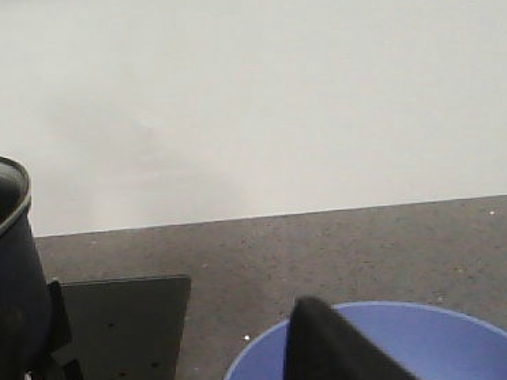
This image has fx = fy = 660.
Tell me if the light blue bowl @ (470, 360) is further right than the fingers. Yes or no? yes
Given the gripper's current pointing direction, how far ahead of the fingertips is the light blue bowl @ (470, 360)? approx. 17.8 cm
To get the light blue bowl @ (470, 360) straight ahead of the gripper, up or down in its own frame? down
